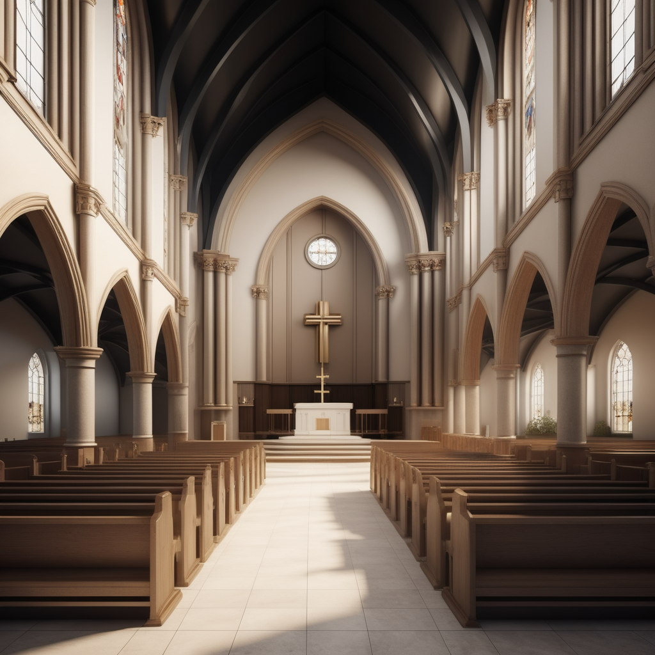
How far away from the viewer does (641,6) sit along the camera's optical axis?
8703mm

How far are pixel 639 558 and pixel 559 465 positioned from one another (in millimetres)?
4545

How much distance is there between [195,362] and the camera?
24.5m

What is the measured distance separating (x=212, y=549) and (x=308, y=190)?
20.9m

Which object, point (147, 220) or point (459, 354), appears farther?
point (459, 354)

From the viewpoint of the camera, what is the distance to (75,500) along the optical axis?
6.04 m

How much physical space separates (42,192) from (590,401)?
19796 millimetres

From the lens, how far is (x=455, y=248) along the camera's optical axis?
22.9 metres

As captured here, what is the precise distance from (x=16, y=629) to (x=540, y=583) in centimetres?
368

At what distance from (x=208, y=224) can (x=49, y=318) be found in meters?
6.85

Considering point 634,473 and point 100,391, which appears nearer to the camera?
point 634,473

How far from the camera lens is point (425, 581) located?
6.00 metres

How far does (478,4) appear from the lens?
16.1m

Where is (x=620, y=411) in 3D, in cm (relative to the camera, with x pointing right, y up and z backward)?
(963, -277, -2208)

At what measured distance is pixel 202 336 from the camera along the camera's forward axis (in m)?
24.9

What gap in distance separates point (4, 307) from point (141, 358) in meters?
7.41

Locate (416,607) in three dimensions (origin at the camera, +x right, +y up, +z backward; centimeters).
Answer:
(70, -219, -525)

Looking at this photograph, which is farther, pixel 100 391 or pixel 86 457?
pixel 100 391

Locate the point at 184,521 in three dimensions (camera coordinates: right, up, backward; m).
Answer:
(-1.27, -1.72, -5.95)

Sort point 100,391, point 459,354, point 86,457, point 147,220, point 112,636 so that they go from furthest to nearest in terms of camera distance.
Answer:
point 100,391 → point 459,354 → point 147,220 → point 86,457 → point 112,636

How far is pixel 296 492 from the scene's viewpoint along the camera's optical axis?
40.1ft

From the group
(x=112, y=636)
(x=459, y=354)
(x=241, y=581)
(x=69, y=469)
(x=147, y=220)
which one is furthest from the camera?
(x=459, y=354)

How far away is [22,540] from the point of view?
498 cm
